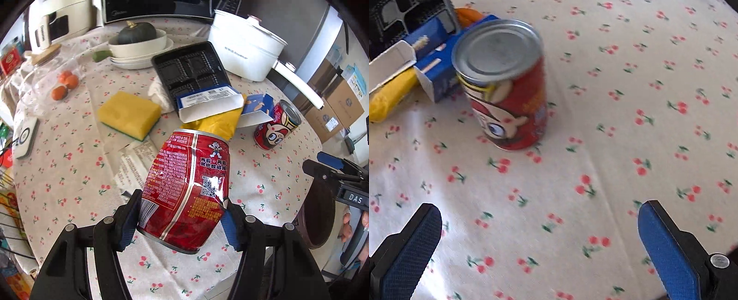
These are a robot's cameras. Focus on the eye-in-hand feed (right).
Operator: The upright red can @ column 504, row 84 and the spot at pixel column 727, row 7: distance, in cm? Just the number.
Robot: 32.4
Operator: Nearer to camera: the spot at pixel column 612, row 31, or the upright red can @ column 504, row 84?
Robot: upright red can @ column 504, row 84
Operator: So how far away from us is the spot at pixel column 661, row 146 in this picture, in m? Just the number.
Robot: 0.198
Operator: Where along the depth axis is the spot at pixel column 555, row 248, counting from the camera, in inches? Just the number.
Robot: 6.8
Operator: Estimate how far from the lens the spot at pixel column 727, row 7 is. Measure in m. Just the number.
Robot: 0.267
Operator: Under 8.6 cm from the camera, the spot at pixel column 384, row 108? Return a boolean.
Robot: False
